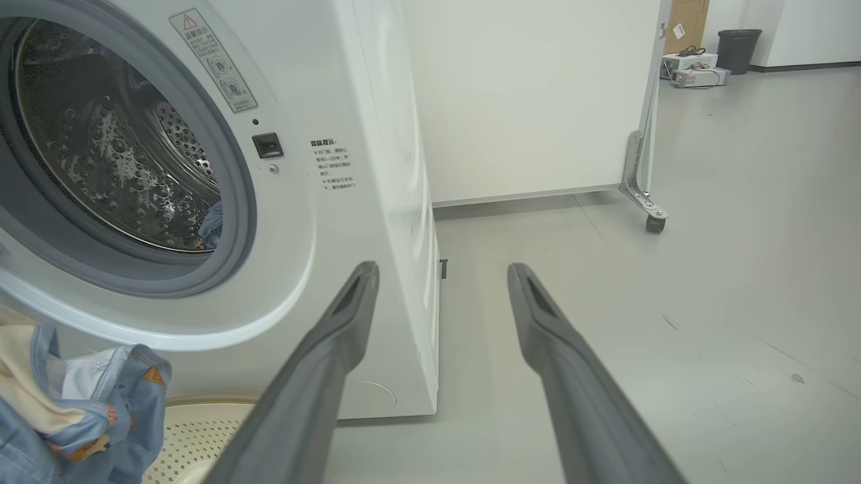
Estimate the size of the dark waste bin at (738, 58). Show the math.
True size ≈ 28.5 cm
Edge pixels: (737, 74), (740, 29)
Size in pixels = √((740 - 737)² + (74 - 29)²) = 45 px
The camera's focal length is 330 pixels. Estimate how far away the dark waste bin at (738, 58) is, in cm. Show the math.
Depth = focal length · true size / size in pixels = 330 · 28.5 / 45 = 209.0 cm
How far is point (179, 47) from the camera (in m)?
0.259
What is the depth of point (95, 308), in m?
0.427
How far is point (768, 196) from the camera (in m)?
0.958
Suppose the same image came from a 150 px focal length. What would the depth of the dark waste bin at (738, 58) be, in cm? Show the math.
Depth = focal length · true size / size in pixels = 150 · 28.5 / 45 = 95.0 cm
